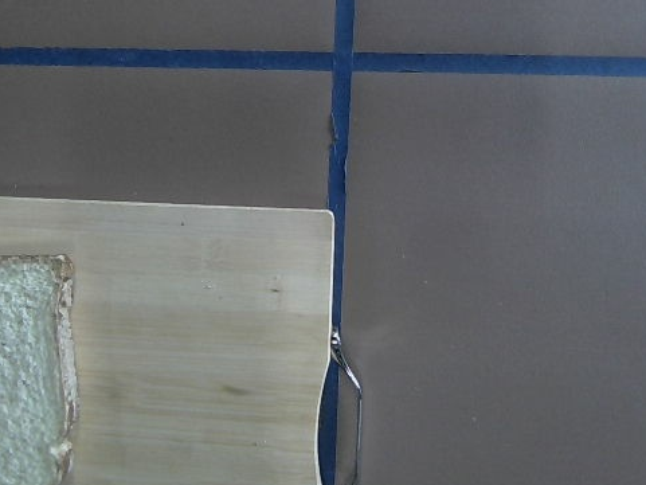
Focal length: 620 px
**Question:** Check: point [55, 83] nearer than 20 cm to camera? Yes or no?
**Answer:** No

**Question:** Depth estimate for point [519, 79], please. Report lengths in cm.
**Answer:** 33 cm

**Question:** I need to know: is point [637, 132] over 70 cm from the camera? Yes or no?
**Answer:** No

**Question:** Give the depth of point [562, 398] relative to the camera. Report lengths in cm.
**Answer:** 35 cm

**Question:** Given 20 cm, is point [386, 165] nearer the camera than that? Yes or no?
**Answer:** No

